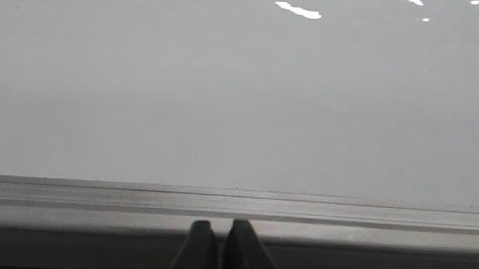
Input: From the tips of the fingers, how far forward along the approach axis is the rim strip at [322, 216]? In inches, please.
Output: 2.5
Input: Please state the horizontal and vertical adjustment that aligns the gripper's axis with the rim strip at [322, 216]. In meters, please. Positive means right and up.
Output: [0.039, -0.028]
